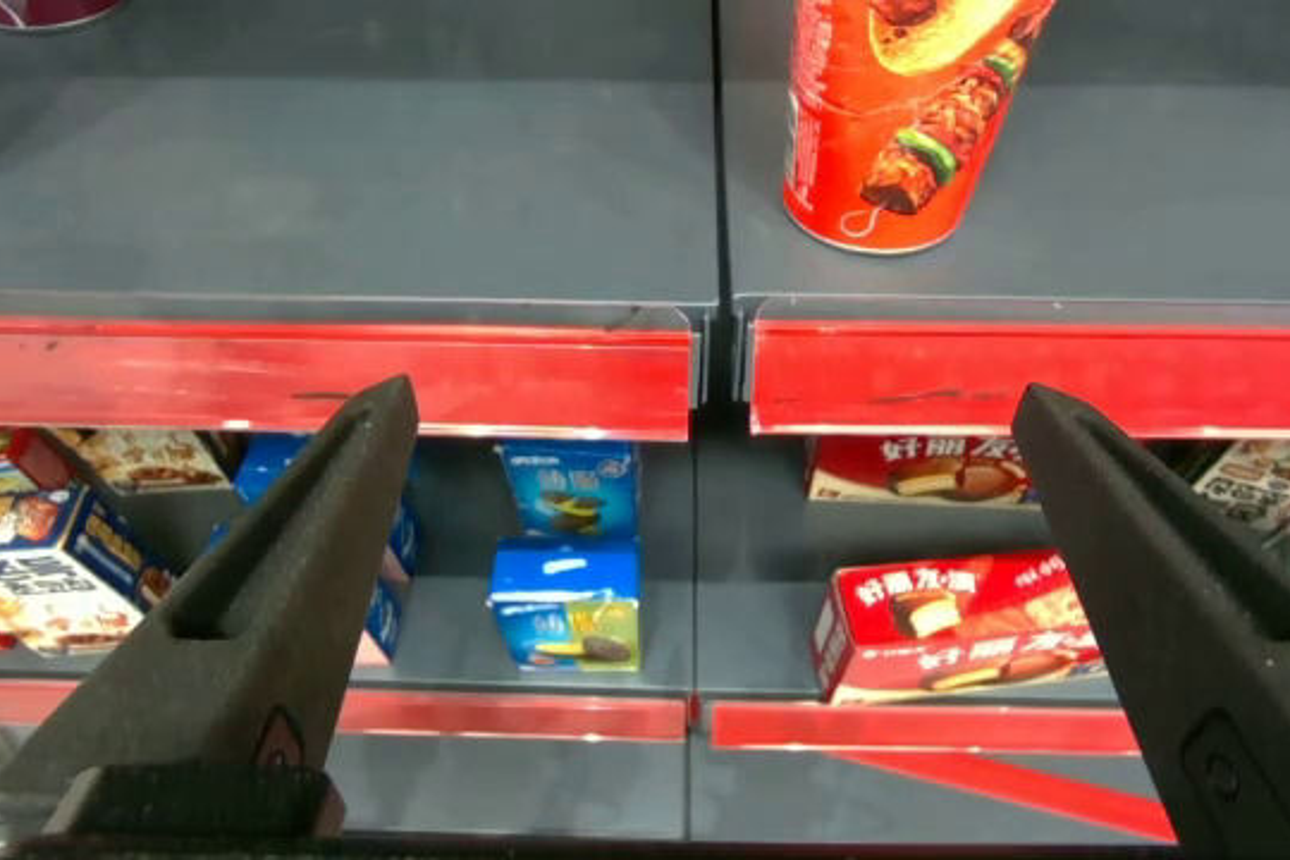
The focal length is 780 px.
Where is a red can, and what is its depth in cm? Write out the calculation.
Position in the image: (897, 120)
Edges: (793, 116), (998, 129)
Size in pixels = sqrt((998 - 793)^2 + (129 - 116)^2) = 205 px
Physical size: about 6.2 cm
Depth = focal length * physical size / size in pixels = 780 * 6.2 / 205 = 23.6 cm
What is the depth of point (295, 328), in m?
0.26
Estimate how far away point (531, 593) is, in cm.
48.4
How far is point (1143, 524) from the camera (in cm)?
9.2
